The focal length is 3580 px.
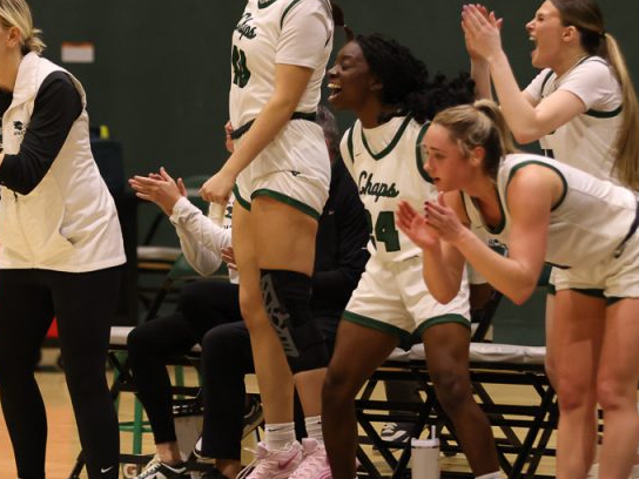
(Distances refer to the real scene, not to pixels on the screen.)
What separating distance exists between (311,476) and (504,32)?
10.6 metres

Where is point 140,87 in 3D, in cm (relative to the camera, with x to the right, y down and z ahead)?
(-124, -106, 2482)

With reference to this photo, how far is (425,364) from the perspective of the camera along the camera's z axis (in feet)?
41.5

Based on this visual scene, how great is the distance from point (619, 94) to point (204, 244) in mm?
2535

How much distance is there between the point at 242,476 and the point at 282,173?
150 cm

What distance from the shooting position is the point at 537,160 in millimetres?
9845

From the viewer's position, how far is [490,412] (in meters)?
13.0

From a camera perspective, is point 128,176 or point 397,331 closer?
point 397,331

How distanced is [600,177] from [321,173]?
980 mm

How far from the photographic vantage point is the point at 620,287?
10.2 meters

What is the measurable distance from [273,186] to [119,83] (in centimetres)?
1344

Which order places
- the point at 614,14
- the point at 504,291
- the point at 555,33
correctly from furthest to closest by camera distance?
the point at 614,14, the point at 555,33, the point at 504,291

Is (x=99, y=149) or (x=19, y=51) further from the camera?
(x=99, y=149)

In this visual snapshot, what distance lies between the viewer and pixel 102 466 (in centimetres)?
1078

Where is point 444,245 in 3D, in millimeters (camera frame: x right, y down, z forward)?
(353, 18, 10098)

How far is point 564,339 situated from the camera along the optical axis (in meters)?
10.5

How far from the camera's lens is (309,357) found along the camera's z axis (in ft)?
38.8

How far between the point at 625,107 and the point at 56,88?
1.81 m

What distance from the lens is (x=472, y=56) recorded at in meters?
11.8

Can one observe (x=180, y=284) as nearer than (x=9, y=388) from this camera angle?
No

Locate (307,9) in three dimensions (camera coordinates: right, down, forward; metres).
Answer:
(-0.04, -0.74, 11.58)

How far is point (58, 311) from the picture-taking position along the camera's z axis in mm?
10938

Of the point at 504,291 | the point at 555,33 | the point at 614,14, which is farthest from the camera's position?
the point at 614,14
